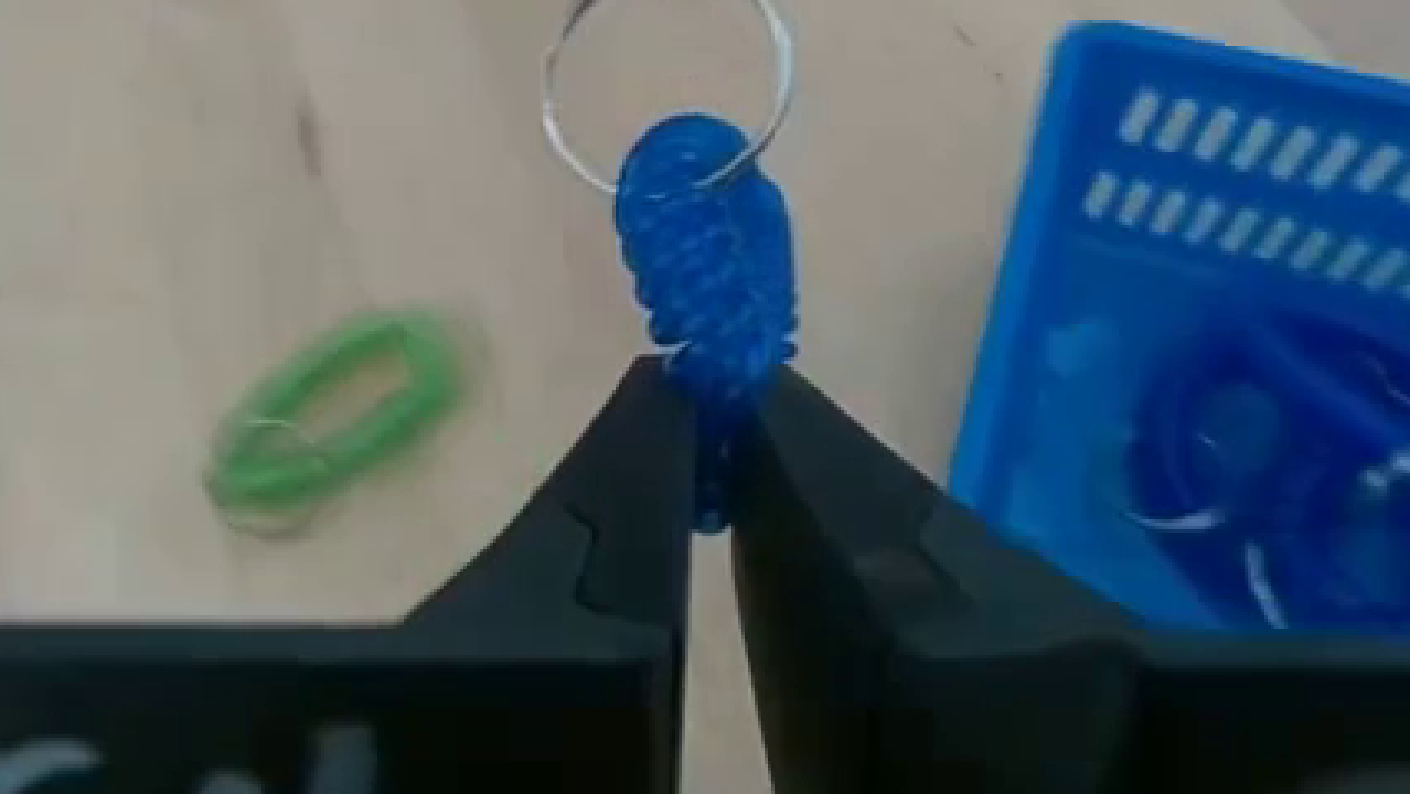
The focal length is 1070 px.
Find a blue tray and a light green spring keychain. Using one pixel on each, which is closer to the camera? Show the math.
Blue tray: pixel (1252, 176), depth ≈ 20.8 cm
Light green spring keychain: pixel (279, 471), depth ≈ 22.9 cm
Compare the depths: 20.8 < 22.9
Closer to the camera: blue tray
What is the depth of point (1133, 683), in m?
0.038
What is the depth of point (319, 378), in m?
0.240
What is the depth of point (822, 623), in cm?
7.3
